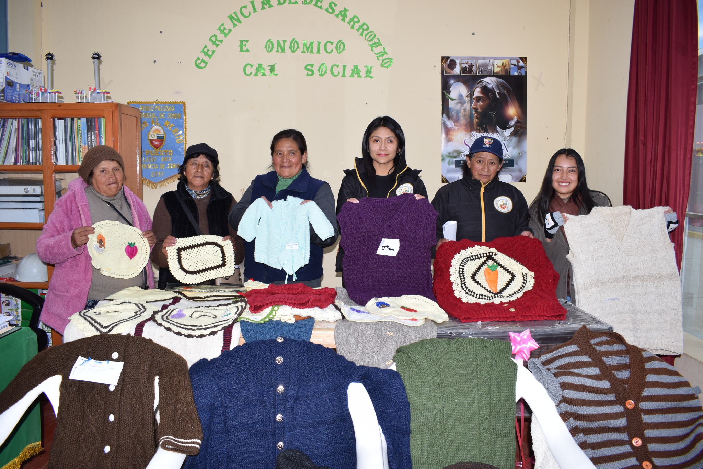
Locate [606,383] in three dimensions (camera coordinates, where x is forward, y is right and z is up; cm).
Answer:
(158, 92, -54)

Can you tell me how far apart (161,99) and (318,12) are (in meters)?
1.43

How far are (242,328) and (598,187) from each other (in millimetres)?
2885

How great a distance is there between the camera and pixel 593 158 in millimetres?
3393

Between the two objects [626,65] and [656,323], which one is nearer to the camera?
[656,323]

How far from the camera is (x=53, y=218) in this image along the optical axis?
2.35m

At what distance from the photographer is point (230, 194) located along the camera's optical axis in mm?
2650

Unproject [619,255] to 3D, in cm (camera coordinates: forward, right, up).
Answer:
(213, 131, -10)

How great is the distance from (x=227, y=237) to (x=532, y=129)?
2.61 metres

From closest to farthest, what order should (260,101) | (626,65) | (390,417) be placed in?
(390,417) → (626,65) → (260,101)

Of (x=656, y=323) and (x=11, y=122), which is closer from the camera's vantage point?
(x=656, y=323)

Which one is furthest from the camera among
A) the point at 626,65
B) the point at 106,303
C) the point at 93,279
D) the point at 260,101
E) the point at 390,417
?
the point at 260,101

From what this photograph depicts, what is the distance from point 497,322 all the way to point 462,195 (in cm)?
84

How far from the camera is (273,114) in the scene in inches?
139

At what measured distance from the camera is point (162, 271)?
2.53 m

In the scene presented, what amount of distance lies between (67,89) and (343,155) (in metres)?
2.27

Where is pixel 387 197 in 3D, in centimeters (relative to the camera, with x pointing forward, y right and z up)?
(239, 20, 20)

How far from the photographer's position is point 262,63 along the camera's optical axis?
137 inches

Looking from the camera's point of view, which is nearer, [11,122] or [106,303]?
[106,303]

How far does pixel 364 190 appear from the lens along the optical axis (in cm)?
249

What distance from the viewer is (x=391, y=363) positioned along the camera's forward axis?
5.65 feet

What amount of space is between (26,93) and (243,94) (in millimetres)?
1542

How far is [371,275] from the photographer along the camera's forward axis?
2145 millimetres
